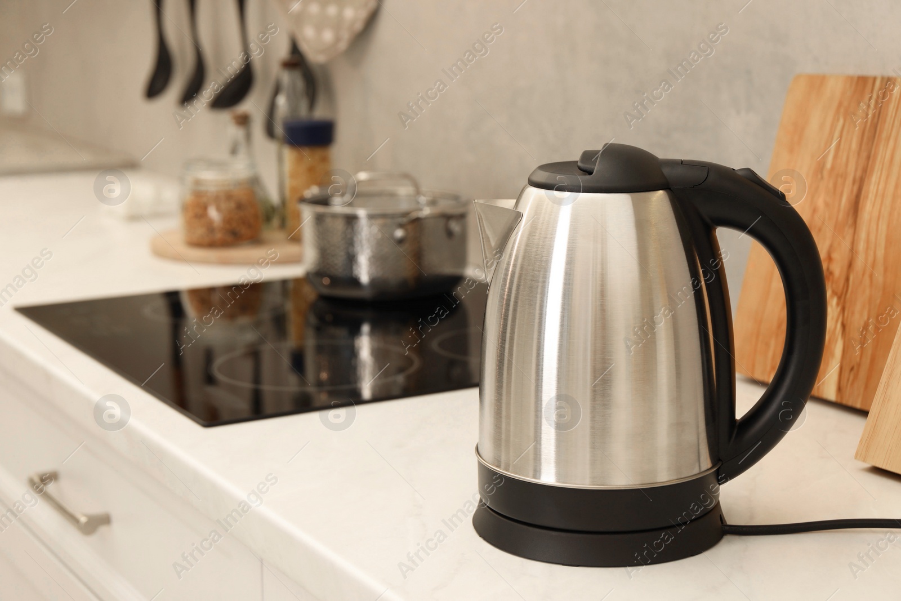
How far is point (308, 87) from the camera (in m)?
2.761
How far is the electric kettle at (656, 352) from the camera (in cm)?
121.1
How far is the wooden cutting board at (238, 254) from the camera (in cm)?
242.3
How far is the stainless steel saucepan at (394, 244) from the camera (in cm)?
196.7
